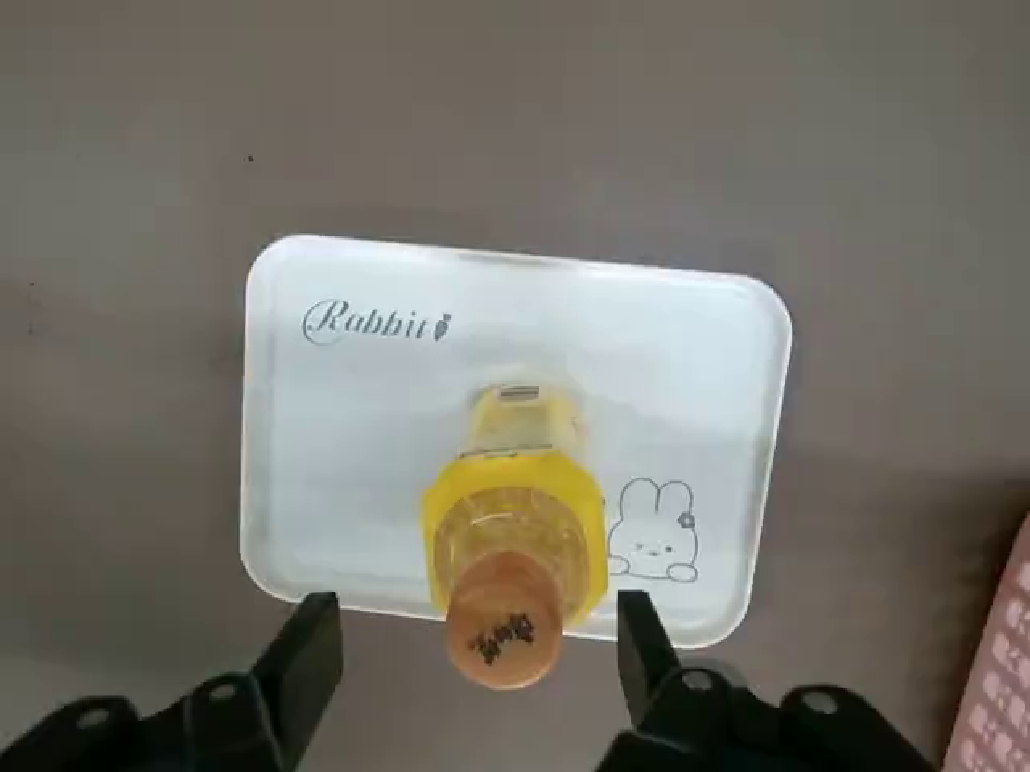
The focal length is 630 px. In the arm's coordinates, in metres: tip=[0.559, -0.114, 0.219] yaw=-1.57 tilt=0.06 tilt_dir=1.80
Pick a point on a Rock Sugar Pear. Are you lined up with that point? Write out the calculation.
Rock Sugar Pear: pixel (514, 539)
Spot straight below the gripper: (482, 606)
Offset right in the image ≈ 0.007 m
Offset up in the image ≈ 0.011 m
Image right, in the arm's axes = (cos(yaw), sin(yaw)) = (cos(-1.57), sin(-1.57)) = (0.001, -1.000)
Image up, in the arm's axes = (-sin(yaw), cos(yaw)) = (1.000, 0.001)
Move = offset right · image right + offset up · image up = 0.007 · (0.001, -1.000) + 0.011 · (1.000, 0.001) = (0.011, -0.007) m
New position = tip + move = (0.559, -0.114) + (0.011, -0.007) = (0.570, -0.121) m
Length of the move = √(0.011² + (-0.007)²) = 0.013 m
Lined up (within 0.02 m)? 0.013 < 0.02, so yes
